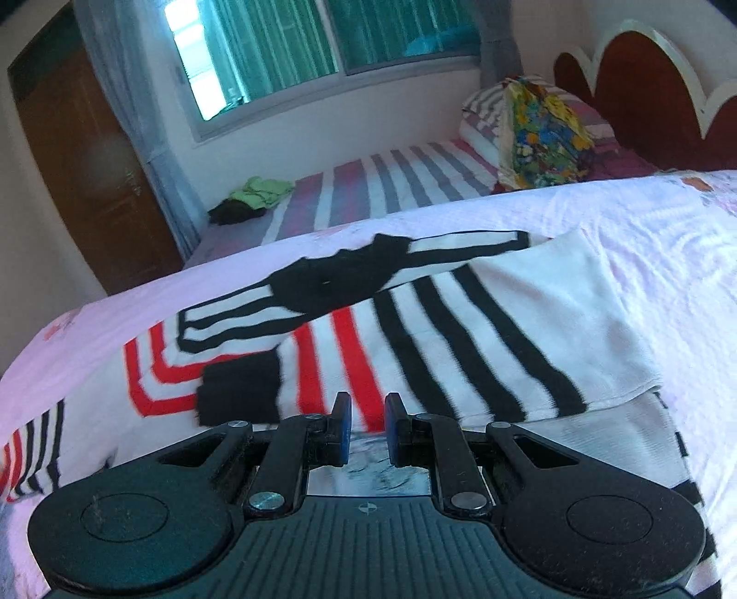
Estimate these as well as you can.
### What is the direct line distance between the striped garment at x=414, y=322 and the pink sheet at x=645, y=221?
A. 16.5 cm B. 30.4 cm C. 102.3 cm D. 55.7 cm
B. 30.4 cm

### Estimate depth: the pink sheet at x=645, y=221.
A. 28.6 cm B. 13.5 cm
A. 28.6 cm

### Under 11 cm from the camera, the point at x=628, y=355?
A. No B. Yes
A. No

